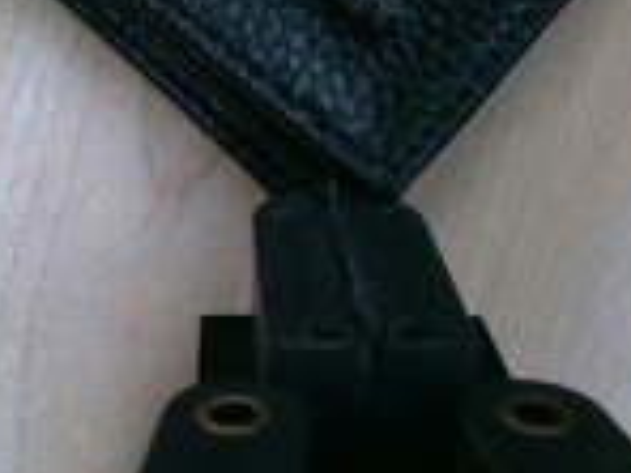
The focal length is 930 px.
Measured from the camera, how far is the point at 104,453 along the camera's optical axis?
11.3 cm

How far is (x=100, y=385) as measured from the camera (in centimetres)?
11.5

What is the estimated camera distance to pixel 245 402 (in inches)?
2.94

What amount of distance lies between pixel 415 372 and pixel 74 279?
0.054m

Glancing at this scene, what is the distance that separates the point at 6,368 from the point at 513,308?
66 millimetres

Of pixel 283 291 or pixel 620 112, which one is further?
pixel 620 112

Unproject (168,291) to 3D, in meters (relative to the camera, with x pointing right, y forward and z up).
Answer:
(-0.019, 0.118, -0.007)

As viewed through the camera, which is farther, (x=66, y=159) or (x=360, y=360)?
(x=66, y=159)

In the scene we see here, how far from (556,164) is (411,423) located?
0.063 metres

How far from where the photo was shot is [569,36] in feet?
0.443

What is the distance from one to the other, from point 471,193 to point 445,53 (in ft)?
0.078

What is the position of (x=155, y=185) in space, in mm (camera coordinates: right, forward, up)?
(-21, 120, 7)

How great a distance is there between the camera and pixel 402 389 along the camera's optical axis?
7.9cm

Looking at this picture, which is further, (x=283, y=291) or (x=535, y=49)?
(x=535, y=49)

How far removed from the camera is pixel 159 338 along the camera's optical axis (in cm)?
11.7

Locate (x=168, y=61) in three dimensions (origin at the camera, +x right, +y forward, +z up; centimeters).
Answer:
(-1.8, 11.4, 2.2)

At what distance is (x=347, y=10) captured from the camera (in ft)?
0.361

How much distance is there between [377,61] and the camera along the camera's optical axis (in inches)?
4.28

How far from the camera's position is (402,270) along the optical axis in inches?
3.36
